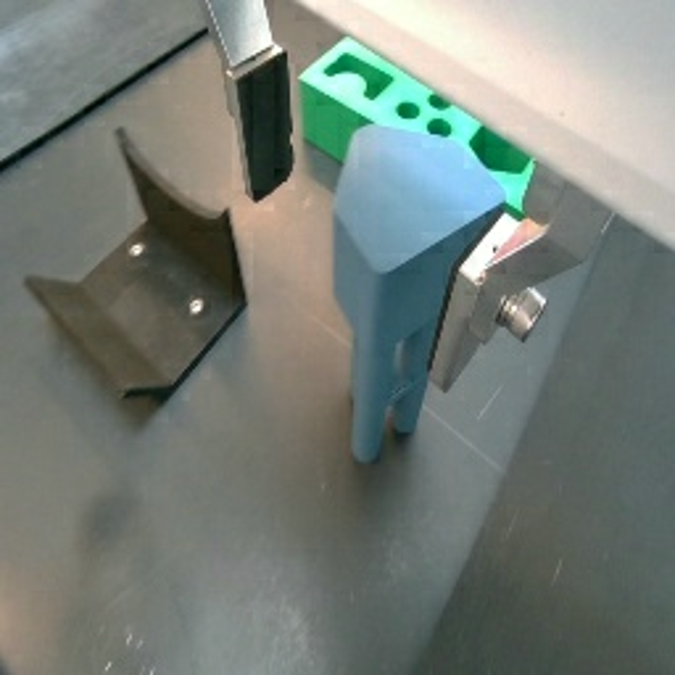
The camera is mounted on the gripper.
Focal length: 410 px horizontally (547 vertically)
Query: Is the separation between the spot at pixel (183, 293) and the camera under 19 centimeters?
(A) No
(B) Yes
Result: A
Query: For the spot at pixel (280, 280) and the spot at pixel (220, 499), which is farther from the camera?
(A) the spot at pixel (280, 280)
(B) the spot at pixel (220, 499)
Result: A
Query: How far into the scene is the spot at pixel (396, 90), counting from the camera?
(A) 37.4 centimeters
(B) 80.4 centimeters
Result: A
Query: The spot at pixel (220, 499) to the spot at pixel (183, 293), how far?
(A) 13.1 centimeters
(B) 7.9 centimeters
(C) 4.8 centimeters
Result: A
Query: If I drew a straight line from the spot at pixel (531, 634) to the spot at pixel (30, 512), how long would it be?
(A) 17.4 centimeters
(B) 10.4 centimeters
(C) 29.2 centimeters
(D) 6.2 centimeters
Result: C
